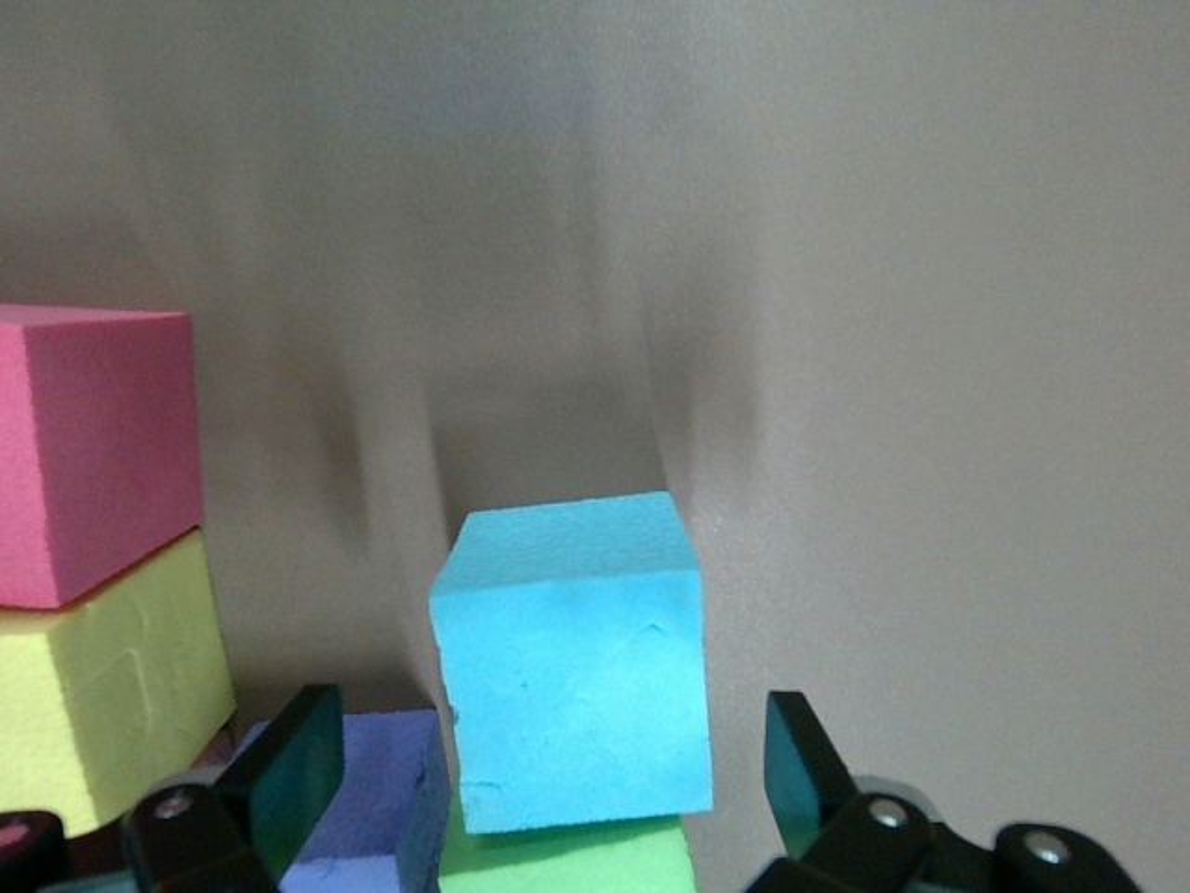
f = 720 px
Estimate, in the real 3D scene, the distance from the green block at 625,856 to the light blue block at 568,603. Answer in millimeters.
About 63 millimeters apart.
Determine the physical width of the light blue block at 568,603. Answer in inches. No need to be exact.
2 inches or so.
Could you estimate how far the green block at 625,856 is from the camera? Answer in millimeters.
Roughly 164 millimeters from the viewpoint.
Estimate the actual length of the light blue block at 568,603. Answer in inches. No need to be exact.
I make the light blue block at 568,603 about 3 inches.
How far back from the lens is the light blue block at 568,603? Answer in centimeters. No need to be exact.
Roughly 15 centimeters.
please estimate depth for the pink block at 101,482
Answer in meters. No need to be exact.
0.16 meters or so.
